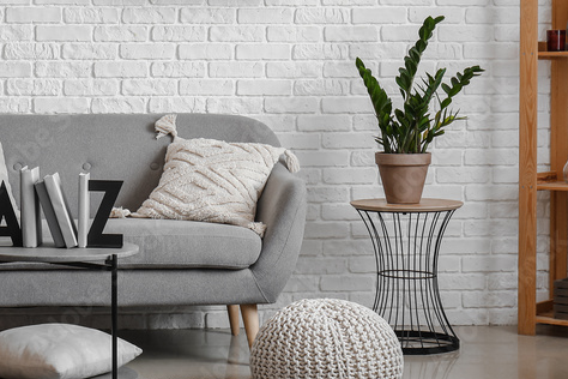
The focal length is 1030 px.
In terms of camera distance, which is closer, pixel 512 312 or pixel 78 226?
pixel 78 226

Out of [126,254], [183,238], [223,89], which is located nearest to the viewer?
[126,254]

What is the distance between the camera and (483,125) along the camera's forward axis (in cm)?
490

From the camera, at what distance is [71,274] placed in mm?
3732

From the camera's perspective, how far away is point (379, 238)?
4.85m

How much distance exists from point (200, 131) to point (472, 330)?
1.51 metres

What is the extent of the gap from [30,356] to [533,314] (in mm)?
2435

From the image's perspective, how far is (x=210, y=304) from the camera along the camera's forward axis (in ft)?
12.6

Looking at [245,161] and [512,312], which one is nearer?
[245,161]

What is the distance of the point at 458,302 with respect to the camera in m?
4.93

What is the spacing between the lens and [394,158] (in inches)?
169

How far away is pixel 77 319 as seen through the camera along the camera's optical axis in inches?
178

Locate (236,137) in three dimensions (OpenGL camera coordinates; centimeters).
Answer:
(-21, 23, -450)

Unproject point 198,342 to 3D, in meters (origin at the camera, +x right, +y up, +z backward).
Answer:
(-0.36, -0.64, -4.34)

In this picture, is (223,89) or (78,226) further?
(223,89)

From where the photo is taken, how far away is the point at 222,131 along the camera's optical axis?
451 cm

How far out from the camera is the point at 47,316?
4.58 metres

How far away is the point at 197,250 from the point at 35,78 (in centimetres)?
132

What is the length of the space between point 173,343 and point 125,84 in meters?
1.19

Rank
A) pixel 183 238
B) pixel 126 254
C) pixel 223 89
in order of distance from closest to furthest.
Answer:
pixel 126 254, pixel 183 238, pixel 223 89

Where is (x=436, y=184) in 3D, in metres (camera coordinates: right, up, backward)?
(0.70, 0.03, -4.88)

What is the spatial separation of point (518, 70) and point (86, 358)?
2.64 meters

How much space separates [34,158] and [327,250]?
1.40 meters
